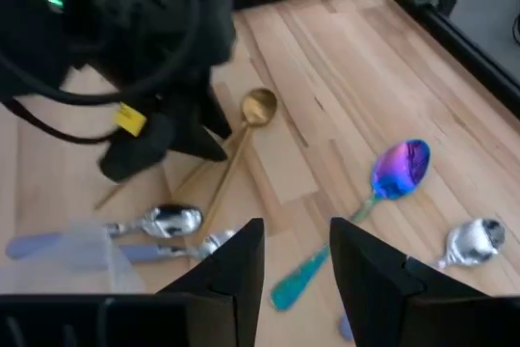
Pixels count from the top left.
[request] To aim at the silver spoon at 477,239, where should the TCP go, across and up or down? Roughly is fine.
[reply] Roughly 16 centimetres to the right and 9 centimetres down.
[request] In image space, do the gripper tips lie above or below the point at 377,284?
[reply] In the photo, the gripper tips are above the point at 377,284.
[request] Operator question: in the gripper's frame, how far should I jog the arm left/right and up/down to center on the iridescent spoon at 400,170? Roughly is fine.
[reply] To line the gripper up with the iridescent spoon at 400,170 in its own frame, it should move 11 centimetres to the right and 4 centimetres down.
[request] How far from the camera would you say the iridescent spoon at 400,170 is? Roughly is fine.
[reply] Close to 29 centimetres.
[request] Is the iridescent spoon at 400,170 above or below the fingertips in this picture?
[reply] In the picture, the iridescent spoon at 400,170 is above the fingertips.
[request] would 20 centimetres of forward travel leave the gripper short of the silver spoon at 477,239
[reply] Nope
